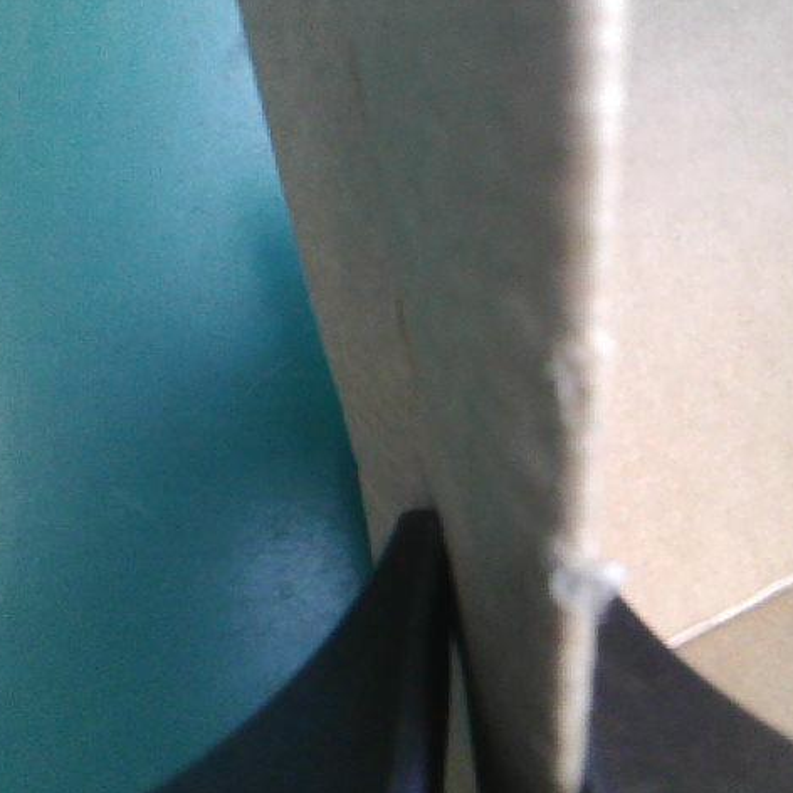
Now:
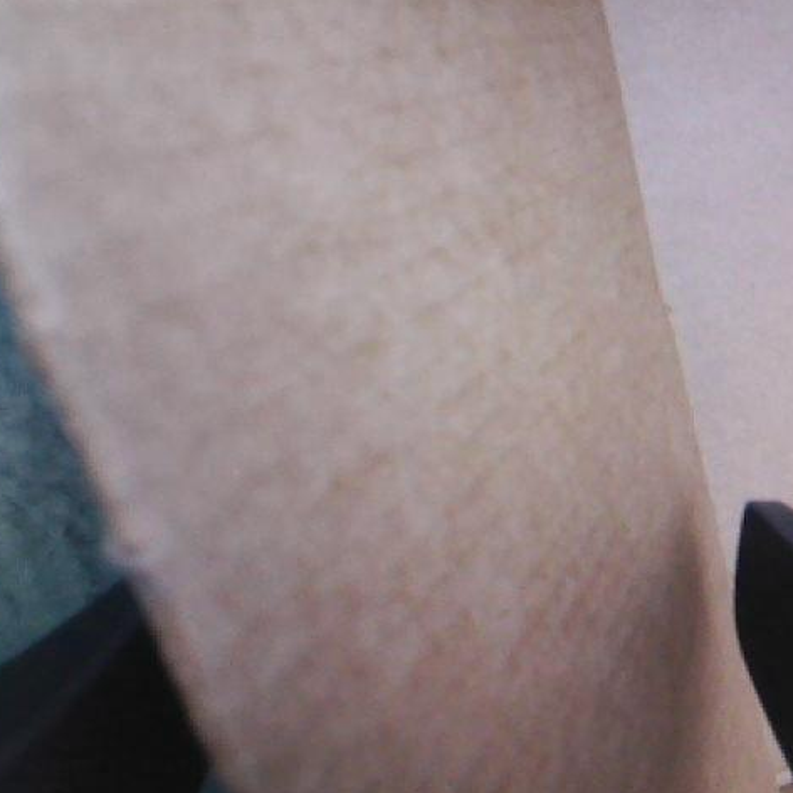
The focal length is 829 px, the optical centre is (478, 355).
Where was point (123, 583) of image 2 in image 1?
on the gripper
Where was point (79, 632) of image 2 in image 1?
on the gripper
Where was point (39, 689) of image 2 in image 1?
on the gripper
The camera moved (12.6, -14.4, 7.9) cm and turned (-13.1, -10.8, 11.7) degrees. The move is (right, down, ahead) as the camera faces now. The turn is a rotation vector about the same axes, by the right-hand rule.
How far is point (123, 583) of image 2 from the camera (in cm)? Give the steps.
In image 1: it moves with the camera, so can't triangulate
Estimated depth ≈ 9.9 cm
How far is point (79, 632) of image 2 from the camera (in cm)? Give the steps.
In image 1: it moves with the camera, so can't triangulate
Estimated depth ≈ 8.7 cm
